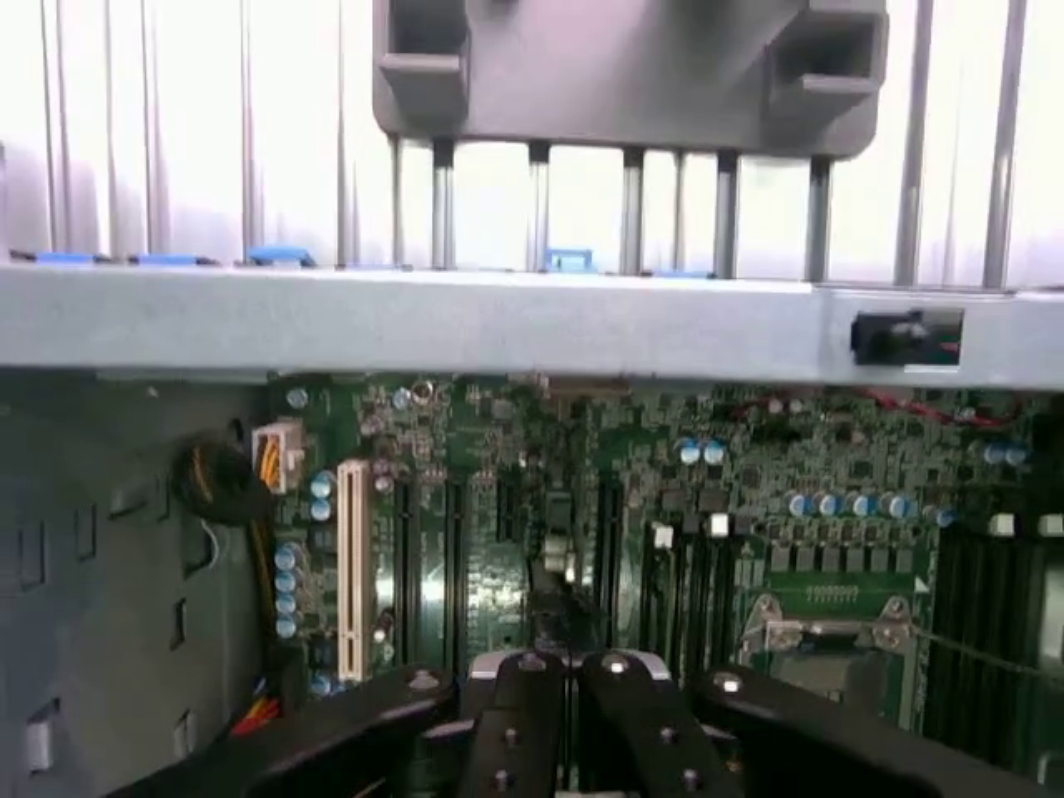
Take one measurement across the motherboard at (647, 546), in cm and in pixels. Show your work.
Physical span: about 27.5 cm
Opposite edges: (274, 531), (937, 559)
Span in the image = sqrt((937 - 274)^2 + (559 - 531)^2) = 664 px
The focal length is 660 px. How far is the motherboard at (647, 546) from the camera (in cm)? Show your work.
Distance = focal length * physical span / span in the image = 660 * 27.5 / 664 = 27.3 cm
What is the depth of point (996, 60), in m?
0.274
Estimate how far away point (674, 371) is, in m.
0.111
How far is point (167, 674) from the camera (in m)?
0.201
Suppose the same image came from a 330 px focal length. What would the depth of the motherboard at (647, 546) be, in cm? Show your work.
Distance = focal length * physical span / span in the image = 330 * 27.5 / 664 = 13.7 cm
